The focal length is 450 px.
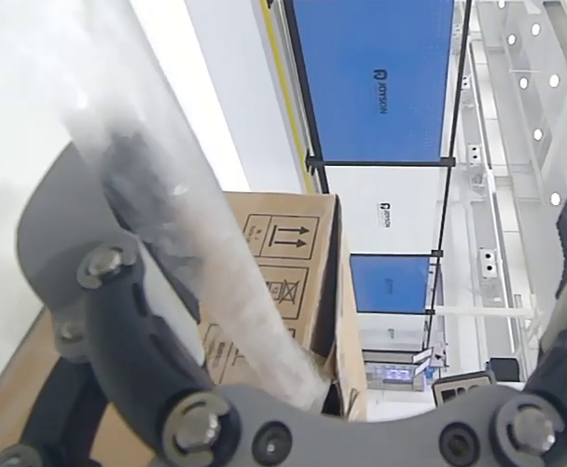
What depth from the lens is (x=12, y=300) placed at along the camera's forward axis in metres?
0.28

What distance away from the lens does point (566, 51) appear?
10458mm

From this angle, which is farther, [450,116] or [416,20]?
[450,116]

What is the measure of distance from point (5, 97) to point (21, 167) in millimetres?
39

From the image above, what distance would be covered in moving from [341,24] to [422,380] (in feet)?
19.97

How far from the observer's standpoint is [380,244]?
4496 millimetres

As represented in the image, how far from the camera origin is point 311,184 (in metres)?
3.76

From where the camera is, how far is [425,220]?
400.8cm

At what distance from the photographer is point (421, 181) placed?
3.54 meters

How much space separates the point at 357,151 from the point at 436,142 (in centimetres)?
61.3

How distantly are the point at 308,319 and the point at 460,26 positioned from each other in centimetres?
256.8

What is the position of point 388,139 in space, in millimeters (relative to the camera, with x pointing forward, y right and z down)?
(3201, 770, -682)

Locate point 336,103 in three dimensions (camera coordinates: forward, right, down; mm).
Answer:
(3002, 355, -894)

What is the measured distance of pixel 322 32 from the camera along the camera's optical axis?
252.5 centimetres

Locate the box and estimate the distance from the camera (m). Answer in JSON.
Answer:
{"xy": [280, 246], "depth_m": 0.294}

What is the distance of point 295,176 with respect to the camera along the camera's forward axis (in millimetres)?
3360
